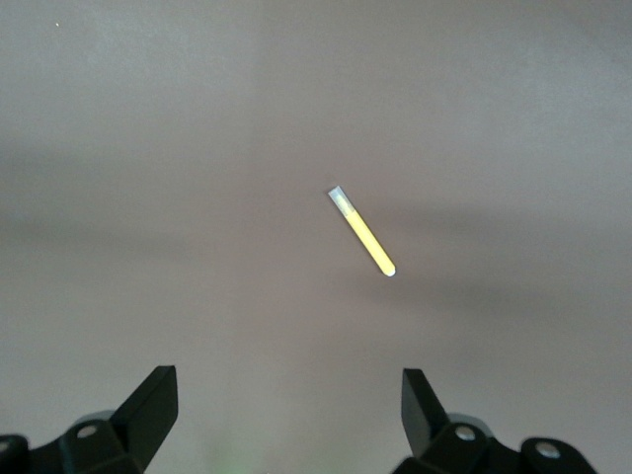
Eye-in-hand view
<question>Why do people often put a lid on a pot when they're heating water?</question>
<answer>A lid keeps the heat in, so the water boils faster.</answer>
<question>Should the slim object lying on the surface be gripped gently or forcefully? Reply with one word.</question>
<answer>Gently</answer>
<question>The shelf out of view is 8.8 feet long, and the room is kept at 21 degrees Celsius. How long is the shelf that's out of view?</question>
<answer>The shelf is 8.8 feet long.</answer>
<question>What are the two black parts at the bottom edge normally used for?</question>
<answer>They are normally used for gripping and picking things up.</answer>
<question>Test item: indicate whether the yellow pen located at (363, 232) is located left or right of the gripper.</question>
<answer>Right</answer>
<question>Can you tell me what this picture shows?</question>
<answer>A slim yellow stick-like object with a pale end lies on a plain greyish surface, with two black gripper fingers at the bottom of the view.</answer>
